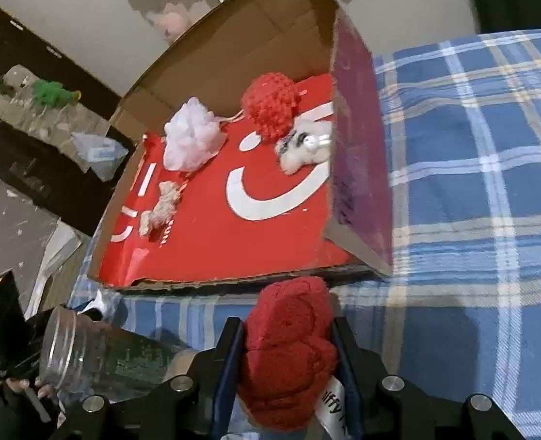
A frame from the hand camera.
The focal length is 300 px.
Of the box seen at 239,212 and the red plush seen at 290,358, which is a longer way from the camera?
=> box
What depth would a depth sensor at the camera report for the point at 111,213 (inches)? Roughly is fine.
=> 15
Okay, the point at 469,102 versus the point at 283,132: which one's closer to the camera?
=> point at 469,102
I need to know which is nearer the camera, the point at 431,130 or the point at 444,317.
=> point at 444,317
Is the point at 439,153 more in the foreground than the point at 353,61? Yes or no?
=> Yes.
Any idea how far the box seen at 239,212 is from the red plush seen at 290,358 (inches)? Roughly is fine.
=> 8
